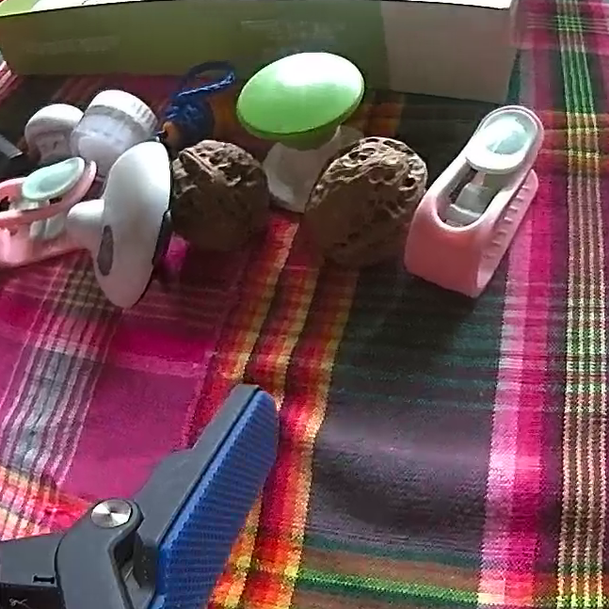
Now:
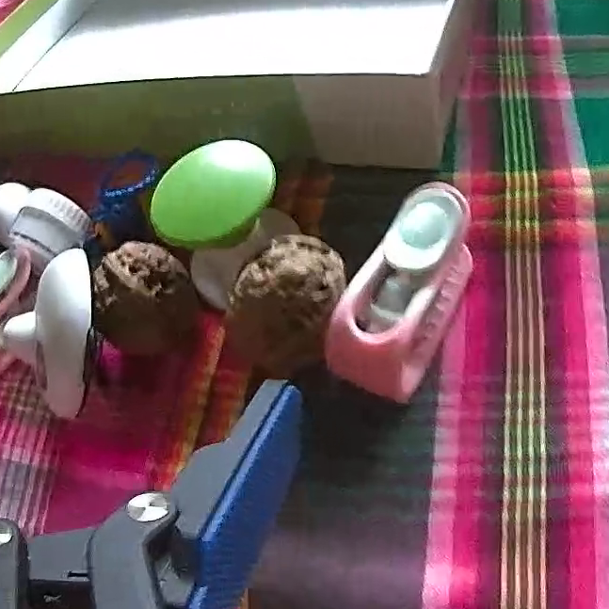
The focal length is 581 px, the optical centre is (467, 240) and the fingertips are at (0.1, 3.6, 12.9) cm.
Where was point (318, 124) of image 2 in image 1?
[396, 50]
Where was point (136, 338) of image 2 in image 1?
[208, 229]
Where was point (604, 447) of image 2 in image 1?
out of view
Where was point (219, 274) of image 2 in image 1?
[294, 177]
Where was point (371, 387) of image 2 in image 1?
[443, 281]
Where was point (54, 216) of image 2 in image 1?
[125, 113]
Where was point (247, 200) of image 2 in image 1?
[338, 98]
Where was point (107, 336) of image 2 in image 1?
[178, 226]
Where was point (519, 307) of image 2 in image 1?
[580, 226]
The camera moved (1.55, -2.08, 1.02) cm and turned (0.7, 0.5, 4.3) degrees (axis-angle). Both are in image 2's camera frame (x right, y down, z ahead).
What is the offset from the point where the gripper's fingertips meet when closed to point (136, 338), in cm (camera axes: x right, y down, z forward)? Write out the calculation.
Same point in image 1: (208, 229)
Lens distortion: too large to triangulate
Depth ≈ 12.3 cm
Right of the camera ≈ -8.0 cm
Down from the camera ≈ 2.4 cm
From the fingertips = (right, down, depth) - fingertips = (-8.0, 2.4, 12.3) - (0.1, 3.6, 12.9) = (-8.1, -1.2, -0.6) cm
Between the fingers? no
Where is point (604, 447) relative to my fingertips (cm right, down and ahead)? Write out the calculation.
Same point in image 1: out of view, so can't triangulate
Depth ≈ 11.8 cm
Right of the camera ≈ 3.0 cm
Down from the camera ≈ 4.5 cm
From the fingertips = (right, down, depth) - fingertips = (3.0, 4.5, 11.8) - (0.1, 3.6, 12.9) = (2.9, 0.9, -1.1) cm
Between the fingers? maybe
